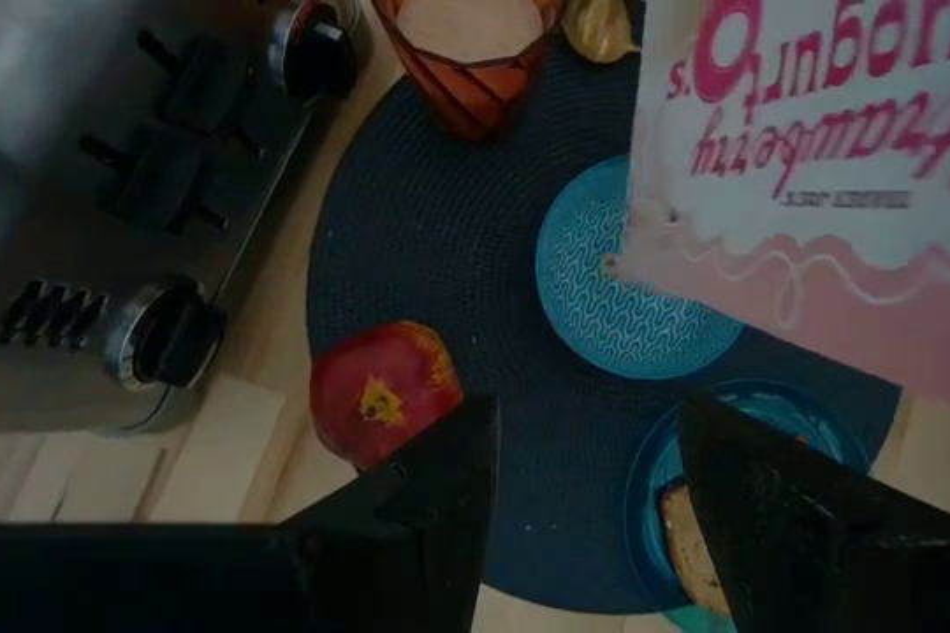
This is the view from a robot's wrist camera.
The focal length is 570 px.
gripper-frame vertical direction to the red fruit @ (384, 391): down
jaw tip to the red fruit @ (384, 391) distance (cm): 16.9
